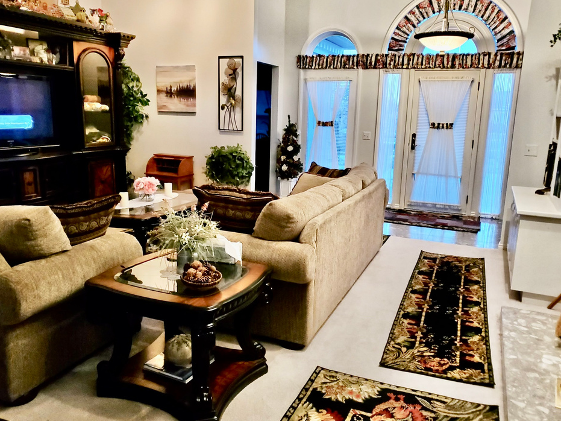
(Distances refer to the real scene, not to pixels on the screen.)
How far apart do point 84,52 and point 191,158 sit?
198 cm

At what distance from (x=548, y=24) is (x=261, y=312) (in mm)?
4354

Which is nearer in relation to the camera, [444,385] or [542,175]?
[444,385]

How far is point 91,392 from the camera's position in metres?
2.48

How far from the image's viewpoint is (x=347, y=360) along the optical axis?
113 inches

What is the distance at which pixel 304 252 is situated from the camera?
280 cm

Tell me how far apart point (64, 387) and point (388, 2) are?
259 inches

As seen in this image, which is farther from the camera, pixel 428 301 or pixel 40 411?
pixel 428 301

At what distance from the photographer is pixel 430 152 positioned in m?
7.05

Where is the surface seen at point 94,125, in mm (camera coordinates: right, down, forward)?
(-2428, -1105, 6018)

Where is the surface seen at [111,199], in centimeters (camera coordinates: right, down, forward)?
(-99, -6, 273)

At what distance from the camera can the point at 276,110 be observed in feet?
25.0

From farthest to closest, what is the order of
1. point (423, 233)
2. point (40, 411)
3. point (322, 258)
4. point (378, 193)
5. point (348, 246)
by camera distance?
1. point (423, 233)
2. point (378, 193)
3. point (348, 246)
4. point (322, 258)
5. point (40, 411)

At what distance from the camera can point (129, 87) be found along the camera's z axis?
6776 mm

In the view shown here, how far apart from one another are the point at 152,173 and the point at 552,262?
17.1ft

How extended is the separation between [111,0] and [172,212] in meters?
5.85

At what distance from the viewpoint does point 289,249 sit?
2834 mm

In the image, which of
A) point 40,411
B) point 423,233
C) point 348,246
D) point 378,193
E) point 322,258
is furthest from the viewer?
point 423,233

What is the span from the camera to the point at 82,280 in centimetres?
254

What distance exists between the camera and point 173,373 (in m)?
2.52

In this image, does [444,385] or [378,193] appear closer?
[444,385]

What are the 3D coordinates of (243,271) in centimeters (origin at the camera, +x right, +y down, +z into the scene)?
(-21, 34, 257)

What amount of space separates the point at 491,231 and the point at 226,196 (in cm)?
443
